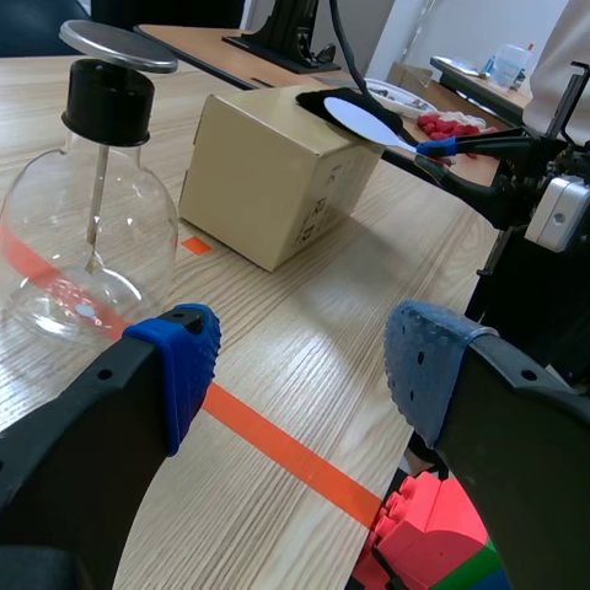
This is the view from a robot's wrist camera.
the box at x=275, y=175 how wide
Give it in m. Leave out the unit. -> 0.123
I'd like the distance from the camera to the black stopper. Give it in m. Leave out the unit. -> 0.208
